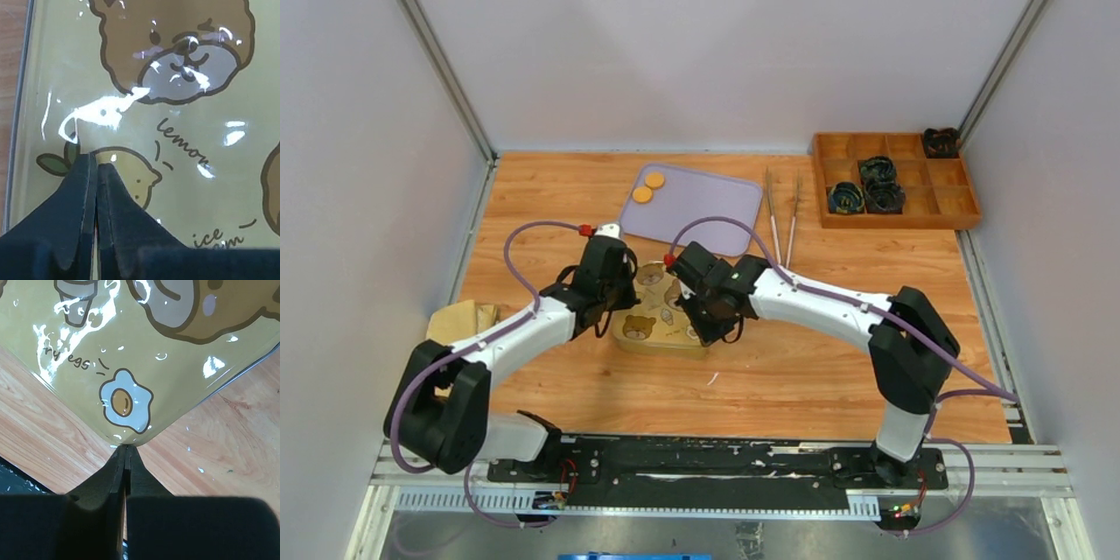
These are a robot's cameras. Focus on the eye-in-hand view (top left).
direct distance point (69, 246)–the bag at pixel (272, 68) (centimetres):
11.4
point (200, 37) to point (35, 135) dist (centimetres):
6.6
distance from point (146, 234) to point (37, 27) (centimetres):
8.4
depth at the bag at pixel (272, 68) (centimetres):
16.4
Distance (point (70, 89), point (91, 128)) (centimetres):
1.5
